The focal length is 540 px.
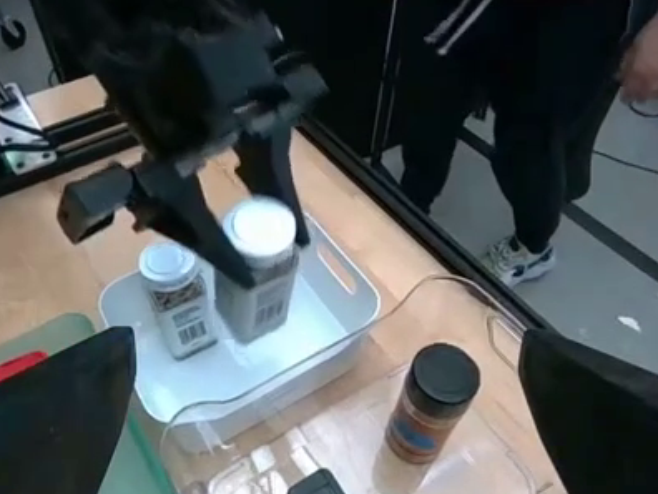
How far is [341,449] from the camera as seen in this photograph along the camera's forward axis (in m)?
0.43

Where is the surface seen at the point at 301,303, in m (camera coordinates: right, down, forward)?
(-0.028, 0.054, 0.513)

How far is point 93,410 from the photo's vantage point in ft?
0.27

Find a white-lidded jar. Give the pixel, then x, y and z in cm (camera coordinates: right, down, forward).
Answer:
[260,270], at (-4.3, 1.4, 32.7)

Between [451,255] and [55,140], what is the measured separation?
49.3 centimetres

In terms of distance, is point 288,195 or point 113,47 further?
point 288,195

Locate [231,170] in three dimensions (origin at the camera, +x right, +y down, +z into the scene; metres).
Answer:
(-0.118, -0.092, 0.640)

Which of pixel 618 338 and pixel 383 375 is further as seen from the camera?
pixel 618 338

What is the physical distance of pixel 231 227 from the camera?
0.32m

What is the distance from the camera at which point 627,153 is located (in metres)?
2.12

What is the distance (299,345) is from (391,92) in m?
1.44

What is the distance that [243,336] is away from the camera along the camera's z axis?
37.3cm

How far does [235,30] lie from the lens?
266 millimetres

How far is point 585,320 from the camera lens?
5.208 feet

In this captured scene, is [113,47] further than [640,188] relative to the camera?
No

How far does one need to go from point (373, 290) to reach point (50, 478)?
372mm

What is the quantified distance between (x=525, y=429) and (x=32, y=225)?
1.728ft

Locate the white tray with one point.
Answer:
[344,323]

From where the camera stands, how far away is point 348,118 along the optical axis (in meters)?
1.78
